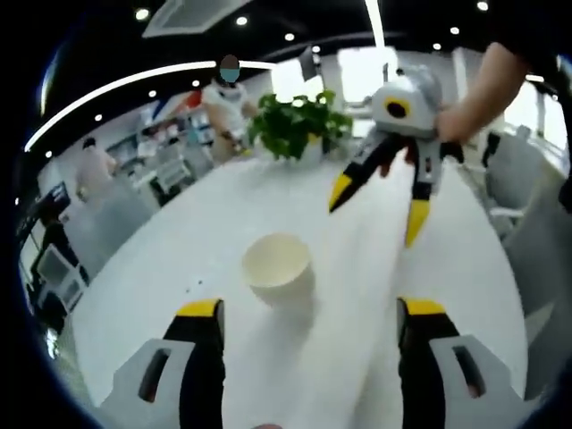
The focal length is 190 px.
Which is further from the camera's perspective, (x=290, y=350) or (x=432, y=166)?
(x=290, y=350)

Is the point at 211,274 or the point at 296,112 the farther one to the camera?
the point at 296,112

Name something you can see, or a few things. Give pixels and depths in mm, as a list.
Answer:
- white tabletop (161, 268): 371 mm
- potted plant (295, 125): 552 mm

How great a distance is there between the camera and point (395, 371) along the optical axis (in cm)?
15.2

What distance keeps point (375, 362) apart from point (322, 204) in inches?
14.64

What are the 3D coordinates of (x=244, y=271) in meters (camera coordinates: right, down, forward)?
(-0.061, 0.052, 0.179)

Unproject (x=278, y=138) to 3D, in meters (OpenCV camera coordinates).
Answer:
(-0.091, -0.275, 0.607)

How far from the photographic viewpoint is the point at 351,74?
3.882 m

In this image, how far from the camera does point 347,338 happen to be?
0.674ft

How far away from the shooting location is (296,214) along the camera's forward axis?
459mm

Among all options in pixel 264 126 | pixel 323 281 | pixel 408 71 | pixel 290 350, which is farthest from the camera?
pixel 264 126

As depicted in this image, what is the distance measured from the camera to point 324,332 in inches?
8.64

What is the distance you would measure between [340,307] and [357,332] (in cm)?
4.8

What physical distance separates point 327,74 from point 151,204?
16.766ft

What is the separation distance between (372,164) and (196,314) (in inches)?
9.18

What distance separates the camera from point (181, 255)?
0.403 meters

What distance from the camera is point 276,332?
227 mm

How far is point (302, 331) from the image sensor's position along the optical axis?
0.739 feet
